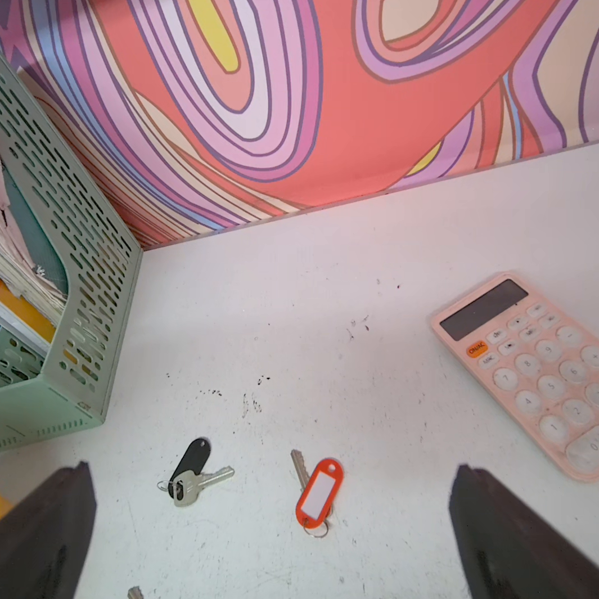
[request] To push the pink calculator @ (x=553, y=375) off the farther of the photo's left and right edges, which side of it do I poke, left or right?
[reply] right
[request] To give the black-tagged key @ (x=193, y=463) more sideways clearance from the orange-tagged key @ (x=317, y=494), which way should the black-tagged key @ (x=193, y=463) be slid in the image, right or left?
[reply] left
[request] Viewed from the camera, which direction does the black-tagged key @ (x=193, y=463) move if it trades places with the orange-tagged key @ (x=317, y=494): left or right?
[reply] right
